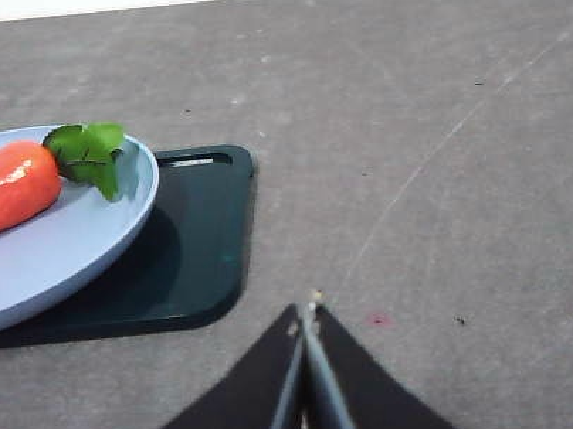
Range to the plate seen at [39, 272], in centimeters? ~33.8 cm.
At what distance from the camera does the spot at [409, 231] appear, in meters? ~0.342 m.
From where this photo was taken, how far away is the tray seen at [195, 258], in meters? ~0.339 m.
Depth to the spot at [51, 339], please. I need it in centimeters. ~30.6 cm.
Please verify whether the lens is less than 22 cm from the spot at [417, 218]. No.
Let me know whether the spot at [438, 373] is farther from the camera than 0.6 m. No.
